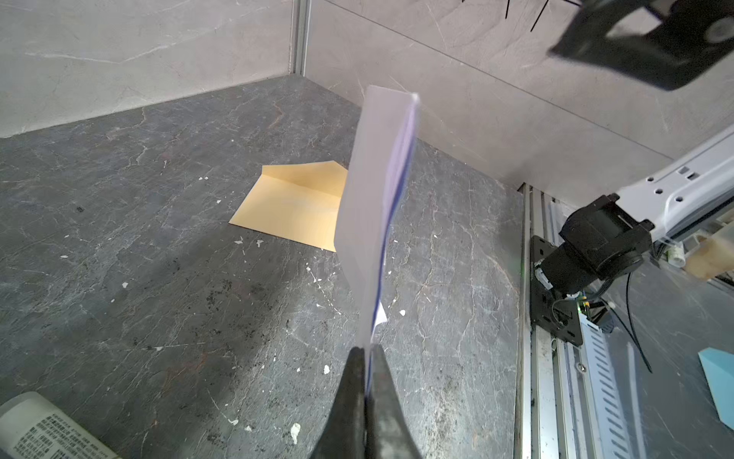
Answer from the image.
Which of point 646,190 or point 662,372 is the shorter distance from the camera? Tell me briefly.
Point 646,190 is nearer the lens.

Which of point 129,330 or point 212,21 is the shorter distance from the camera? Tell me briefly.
Point 129,330 is nearer the lens.

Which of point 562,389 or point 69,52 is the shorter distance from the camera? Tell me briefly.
Point 562,389 is nearer the lens.

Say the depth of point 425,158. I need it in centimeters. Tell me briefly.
Estimated at 61.7 centimetres.

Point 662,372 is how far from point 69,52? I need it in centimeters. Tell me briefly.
It's about 96.3 centimetres.

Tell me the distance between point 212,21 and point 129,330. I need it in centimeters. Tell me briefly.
Estimated: 56.7 centimetres.

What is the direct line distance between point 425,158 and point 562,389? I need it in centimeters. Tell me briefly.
Close to 45.9 centimetres.

